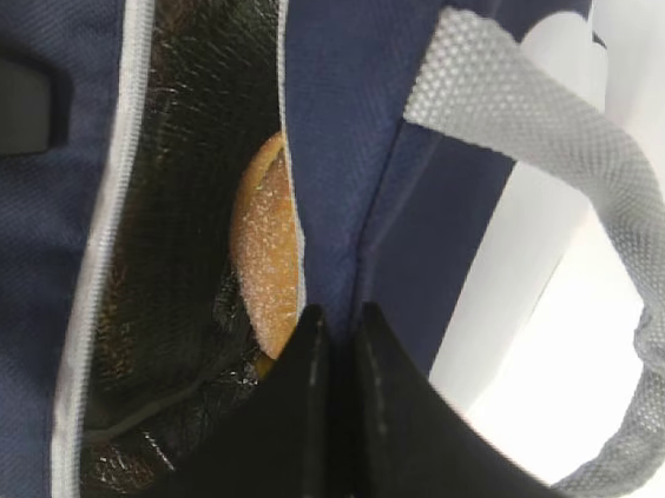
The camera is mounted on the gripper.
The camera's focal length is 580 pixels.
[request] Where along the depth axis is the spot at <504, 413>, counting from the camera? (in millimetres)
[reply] The depth is 289mm.
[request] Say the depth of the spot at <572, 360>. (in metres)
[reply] Its depth is about 0.278m.
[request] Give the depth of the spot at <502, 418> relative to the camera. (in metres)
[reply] About 0.289m.
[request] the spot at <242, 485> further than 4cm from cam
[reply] Yes
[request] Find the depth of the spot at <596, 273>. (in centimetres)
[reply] The depth is 27.5cm.
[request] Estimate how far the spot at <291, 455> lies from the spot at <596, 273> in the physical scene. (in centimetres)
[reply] Just about 24.3cm.
